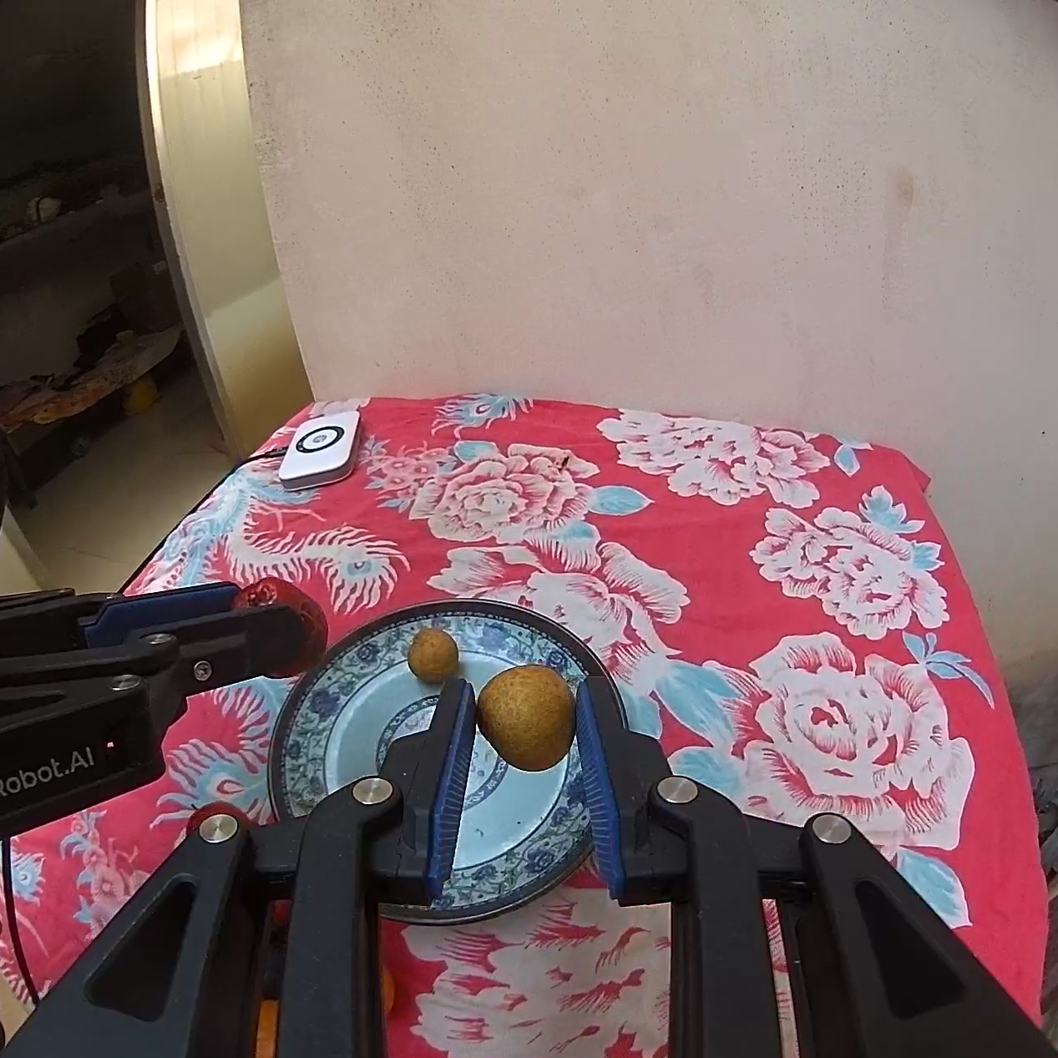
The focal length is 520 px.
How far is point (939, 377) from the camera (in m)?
0.294
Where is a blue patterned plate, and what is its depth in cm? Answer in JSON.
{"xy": [524, 834], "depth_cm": 17.0}
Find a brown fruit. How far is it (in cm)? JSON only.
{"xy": [524, 706], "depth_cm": 11.6}
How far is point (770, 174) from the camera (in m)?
0.247
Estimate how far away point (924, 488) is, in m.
0.337
